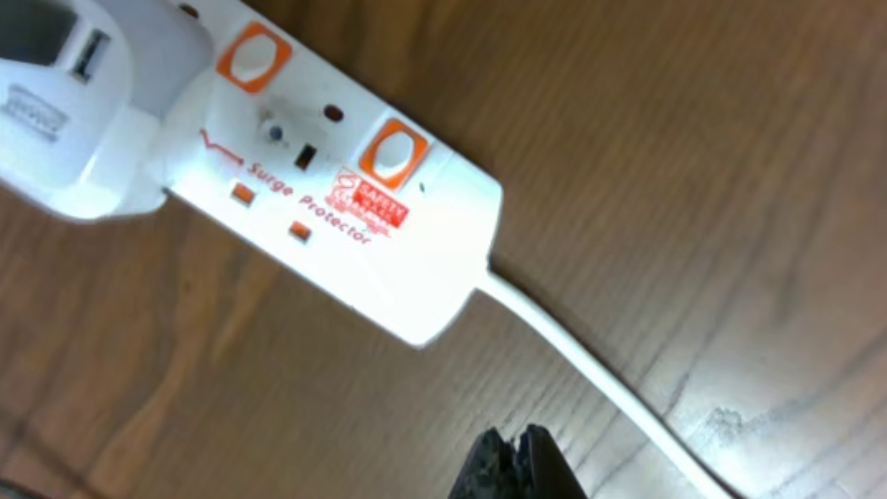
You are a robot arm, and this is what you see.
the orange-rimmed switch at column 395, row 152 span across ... 0.016 meters
